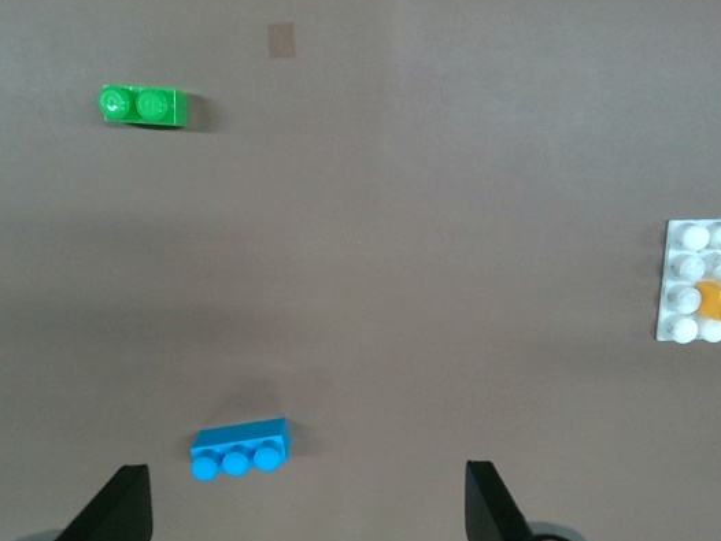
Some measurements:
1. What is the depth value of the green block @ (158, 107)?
About 44.5 centimeters from the camera.
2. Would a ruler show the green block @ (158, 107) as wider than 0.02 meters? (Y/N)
Y.
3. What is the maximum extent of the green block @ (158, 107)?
7.2 centimeters end to end.
